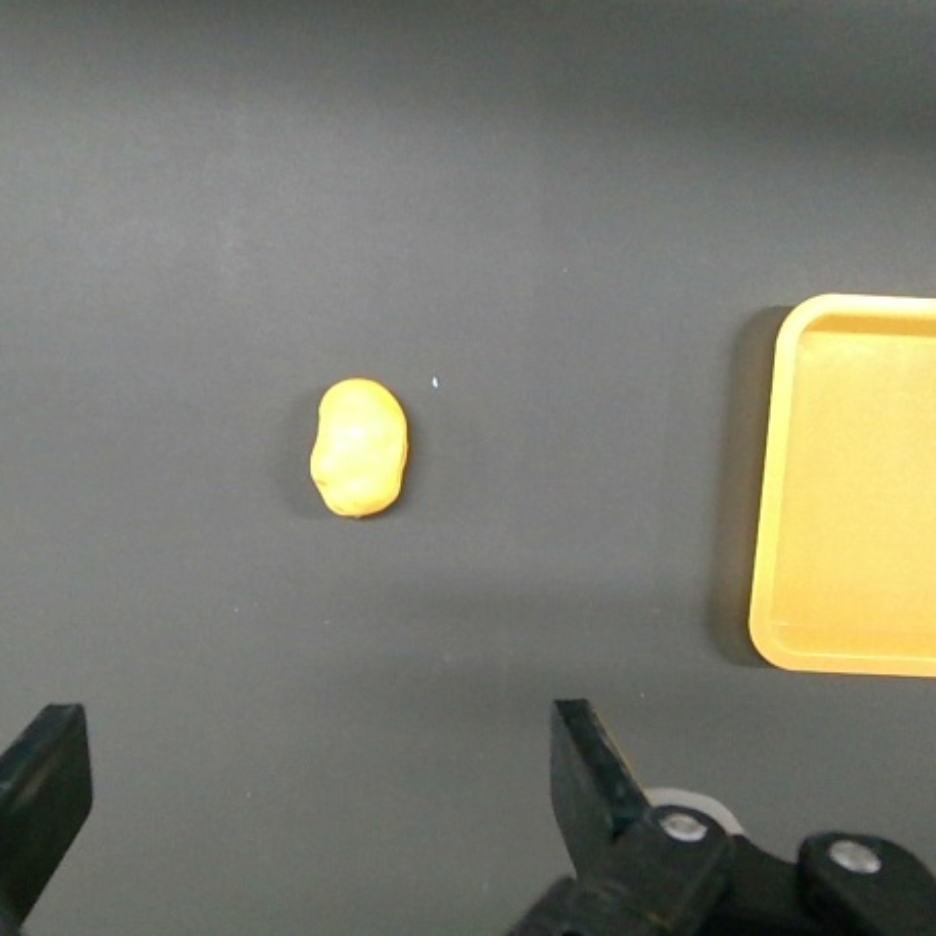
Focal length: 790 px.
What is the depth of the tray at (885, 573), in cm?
55.0
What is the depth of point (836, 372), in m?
0.56
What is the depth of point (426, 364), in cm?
56.7
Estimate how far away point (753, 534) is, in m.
0.57
